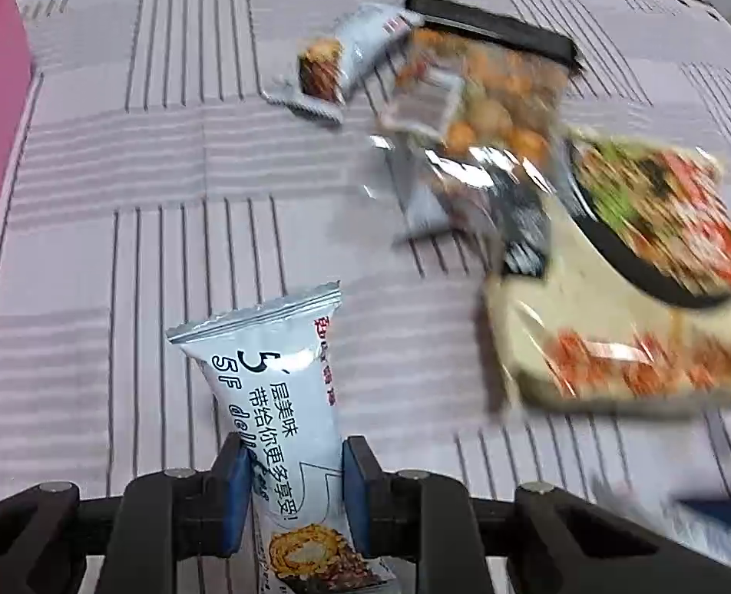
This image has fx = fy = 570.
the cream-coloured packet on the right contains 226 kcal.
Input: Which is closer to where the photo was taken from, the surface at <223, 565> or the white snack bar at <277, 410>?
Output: white snack bar at <277, 410>
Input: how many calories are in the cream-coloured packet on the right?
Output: 226 kcal
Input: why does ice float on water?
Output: ice floats because it's less dense than liquid water.
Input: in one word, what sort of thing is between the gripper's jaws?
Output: snack
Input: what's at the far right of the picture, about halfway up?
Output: it's a cream-coloured food packet with a picture of food in a dark bowl on it.
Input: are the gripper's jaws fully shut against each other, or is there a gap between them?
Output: there's a gap between them
